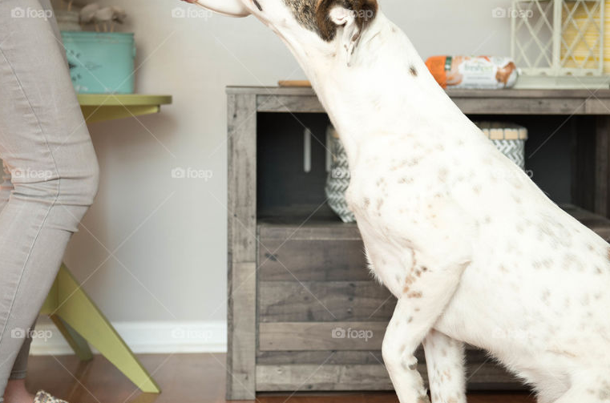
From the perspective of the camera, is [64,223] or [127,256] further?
[127,256]

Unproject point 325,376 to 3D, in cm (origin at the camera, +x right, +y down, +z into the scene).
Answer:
(6, 56, 239)

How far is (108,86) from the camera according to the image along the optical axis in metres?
2.52

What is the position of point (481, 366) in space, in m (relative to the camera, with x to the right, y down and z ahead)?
(0.57, 0.53, 2.40)

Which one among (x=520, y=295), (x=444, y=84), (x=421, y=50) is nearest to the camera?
(x=520, y=295)

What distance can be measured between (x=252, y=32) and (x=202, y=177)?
57cm

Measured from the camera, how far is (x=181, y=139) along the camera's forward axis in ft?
9.31

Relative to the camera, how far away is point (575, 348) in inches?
57.7

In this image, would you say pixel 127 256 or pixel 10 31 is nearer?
pixel 10 31

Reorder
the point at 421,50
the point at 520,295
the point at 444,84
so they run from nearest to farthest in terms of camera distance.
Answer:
the point at 520,295, the point at 444,84, the point at 421,50

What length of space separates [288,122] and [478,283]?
145 centimetres

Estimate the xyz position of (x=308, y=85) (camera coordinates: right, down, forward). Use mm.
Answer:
(10, -360, 2326)

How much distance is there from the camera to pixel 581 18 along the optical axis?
2.51 metres

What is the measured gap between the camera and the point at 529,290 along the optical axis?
1.49 meters

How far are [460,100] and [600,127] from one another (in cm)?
61

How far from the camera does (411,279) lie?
1.57 m

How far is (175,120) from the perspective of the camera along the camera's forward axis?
9.29ft

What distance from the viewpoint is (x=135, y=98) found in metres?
2.29

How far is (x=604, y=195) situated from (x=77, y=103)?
1.73 metres

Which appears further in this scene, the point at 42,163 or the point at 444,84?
the point at 444,84

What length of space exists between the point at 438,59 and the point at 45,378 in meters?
1.68

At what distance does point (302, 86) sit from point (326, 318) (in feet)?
2.39

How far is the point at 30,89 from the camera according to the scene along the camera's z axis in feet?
5.37
